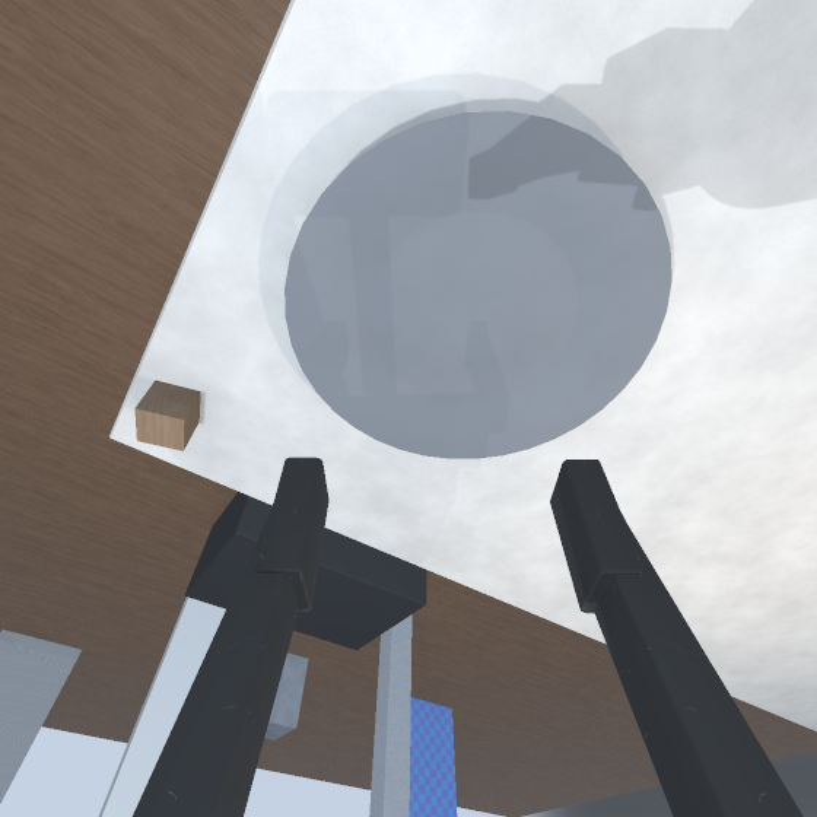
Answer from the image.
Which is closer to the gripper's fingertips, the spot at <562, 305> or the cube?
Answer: spot at <562, 305>
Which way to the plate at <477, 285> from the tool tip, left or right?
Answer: right
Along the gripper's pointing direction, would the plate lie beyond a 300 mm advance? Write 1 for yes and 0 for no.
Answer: 0
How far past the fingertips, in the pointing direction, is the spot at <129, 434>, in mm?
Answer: 207
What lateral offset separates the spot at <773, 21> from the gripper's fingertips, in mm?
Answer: 165 to the right
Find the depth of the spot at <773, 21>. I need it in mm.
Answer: 224
